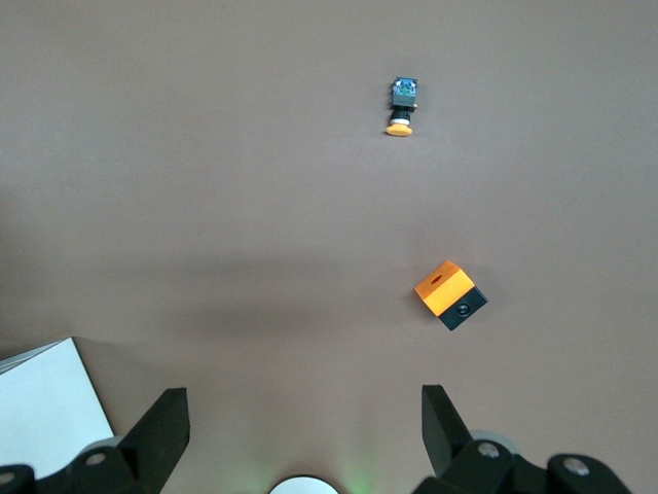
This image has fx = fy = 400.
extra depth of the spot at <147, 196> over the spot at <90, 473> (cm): 54.5
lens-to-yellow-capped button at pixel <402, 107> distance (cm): 58.4
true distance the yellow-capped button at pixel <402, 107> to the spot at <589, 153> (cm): 30.3
